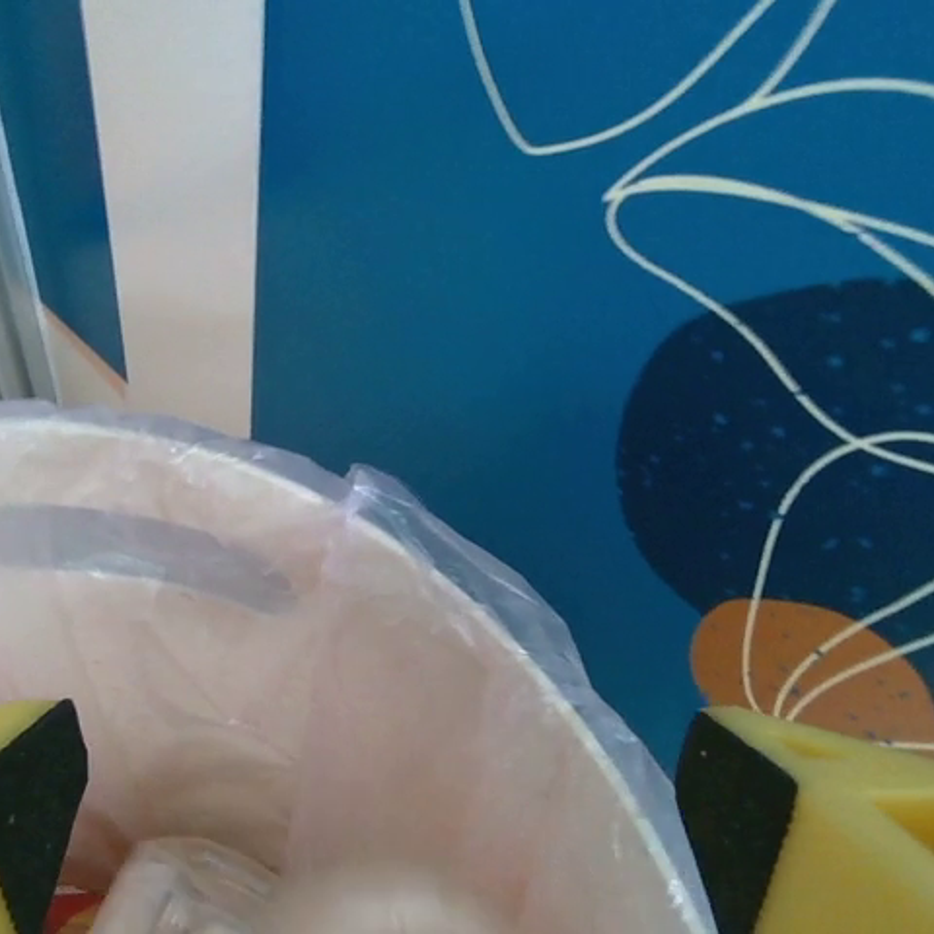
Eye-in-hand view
Q1. i need the depth for the bin at (310, 682)
A1. About 208 millimetres.

Q2. Do I correct left or right to get aligned with the bin at (310, 682)?
A2. Left.

